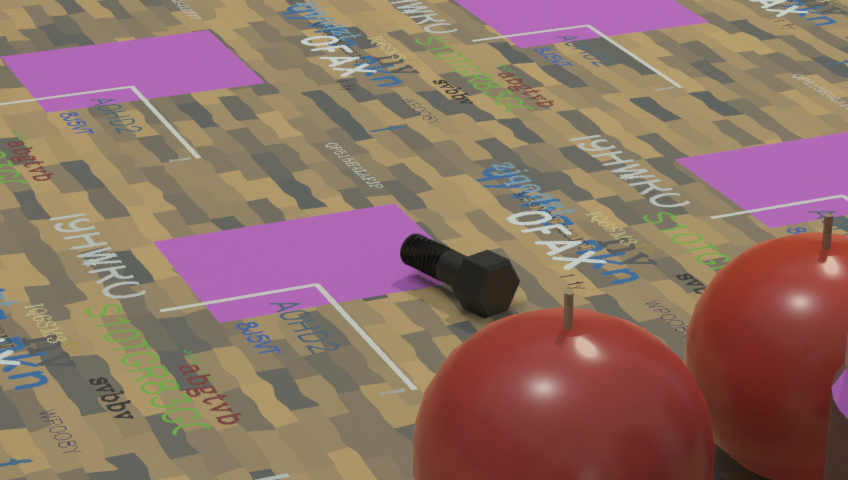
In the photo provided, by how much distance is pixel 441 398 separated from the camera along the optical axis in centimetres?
66.8

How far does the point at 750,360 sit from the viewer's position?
2.335 feet

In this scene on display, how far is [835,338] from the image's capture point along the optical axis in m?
0.70

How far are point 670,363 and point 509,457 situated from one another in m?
0.05

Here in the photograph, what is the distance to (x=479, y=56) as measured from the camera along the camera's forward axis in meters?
1.09

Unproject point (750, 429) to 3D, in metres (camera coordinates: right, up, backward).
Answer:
(0.093, -0.054, -0.718)

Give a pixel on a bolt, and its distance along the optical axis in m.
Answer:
(466, 276), 0.846 m

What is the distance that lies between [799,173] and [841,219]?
4.5 centimetres

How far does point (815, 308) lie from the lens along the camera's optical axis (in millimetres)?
709

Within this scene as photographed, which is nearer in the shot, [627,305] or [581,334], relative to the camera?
[581,334]

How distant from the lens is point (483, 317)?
848 mm

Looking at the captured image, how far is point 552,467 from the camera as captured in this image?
2.115ft

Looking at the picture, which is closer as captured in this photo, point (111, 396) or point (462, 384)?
point (462, 384)

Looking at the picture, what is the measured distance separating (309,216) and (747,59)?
25.2cm

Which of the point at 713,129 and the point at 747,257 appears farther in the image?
the point at 713,129

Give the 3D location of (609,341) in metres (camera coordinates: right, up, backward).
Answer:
(0.049, -0.027, -0.665)

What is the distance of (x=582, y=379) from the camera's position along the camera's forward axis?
652mm

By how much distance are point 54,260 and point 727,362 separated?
0.28 metres
